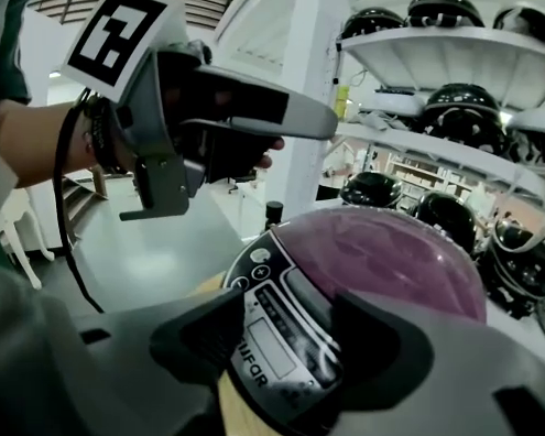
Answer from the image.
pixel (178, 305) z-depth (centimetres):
5.5
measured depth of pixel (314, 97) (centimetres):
64.8
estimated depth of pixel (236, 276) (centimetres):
14.6
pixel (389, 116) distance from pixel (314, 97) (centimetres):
36.1
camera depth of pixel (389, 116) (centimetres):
45.3
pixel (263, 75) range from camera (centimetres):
265.5
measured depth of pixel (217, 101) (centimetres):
9.6
